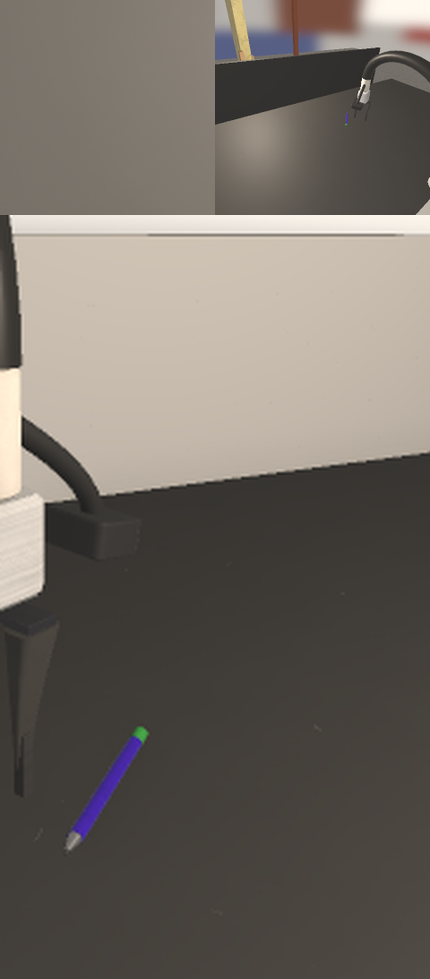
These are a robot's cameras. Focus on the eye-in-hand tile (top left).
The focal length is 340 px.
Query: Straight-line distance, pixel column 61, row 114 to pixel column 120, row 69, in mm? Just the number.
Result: 28
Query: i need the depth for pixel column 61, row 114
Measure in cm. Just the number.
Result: 13.4
